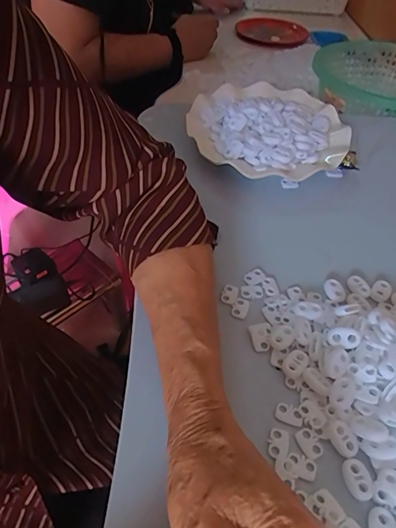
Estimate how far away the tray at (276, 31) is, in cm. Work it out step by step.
Opposite edges: (235, 27), (308, 37)
Real span ~ 18.0 cm
Span in the image = sqrt((308 - 235)**2 + (37 - 27)**2) = 74 px
Focal length ~ 400 px
Depth = focal length * real span / span in the image = 400 * 18.0 / 74 = 97.3 cm
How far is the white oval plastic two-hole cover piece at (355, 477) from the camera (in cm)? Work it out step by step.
Opposite edges: (349, 458), (366, 500)
Real span ~ 2.7 cm
Span in the image = sqrt((366 - 349)**2 + (500 - 458)**2) = 45 px
Depth = focal length * real span / span in the image = 400 * 2.7 / 45 = 24.0 cm
